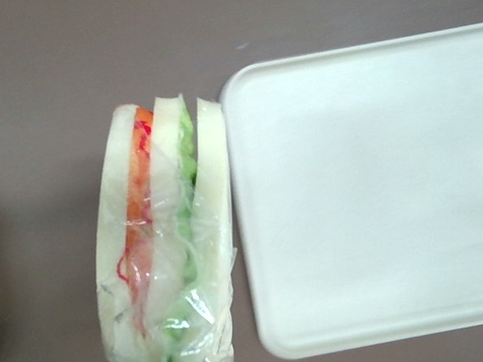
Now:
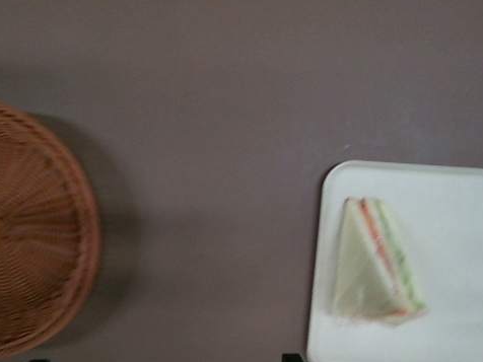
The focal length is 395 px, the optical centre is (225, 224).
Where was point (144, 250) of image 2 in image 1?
[10, 261]
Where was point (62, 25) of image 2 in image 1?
out of view
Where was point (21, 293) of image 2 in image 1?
out of view
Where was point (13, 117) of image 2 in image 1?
out of view
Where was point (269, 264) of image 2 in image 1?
hidden
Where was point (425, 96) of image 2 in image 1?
out of view
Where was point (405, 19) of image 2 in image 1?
out of view
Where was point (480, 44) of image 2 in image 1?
out of view
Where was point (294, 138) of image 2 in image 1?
[165, 52]
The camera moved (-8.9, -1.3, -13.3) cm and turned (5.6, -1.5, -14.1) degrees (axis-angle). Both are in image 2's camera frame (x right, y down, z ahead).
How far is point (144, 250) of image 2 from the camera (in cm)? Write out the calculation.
Match in image 1: (10, 261)
Lens distortion: small
With the camera's turn undone = (10, 261) rotated by (-5.6, 1.5, 14.1) degrees = (14, 247)
Shift in x = 14 - 144 = -130 px
Pixels from centre = 14 - 225 = -211 px
Depth = (focal length × move right - pixels from centre × move ahead) / shift = (395 × (-8.9) - (-211) × (-13.3)) / (-130) = (-3515.5 - 2806.3) / (-130) = -6321.8 / (-130) = 48.6 cm
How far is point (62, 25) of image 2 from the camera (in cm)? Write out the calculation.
Match in image 1: out of view, so can't triangulate
Depth by eye ≈ 45.8 cm
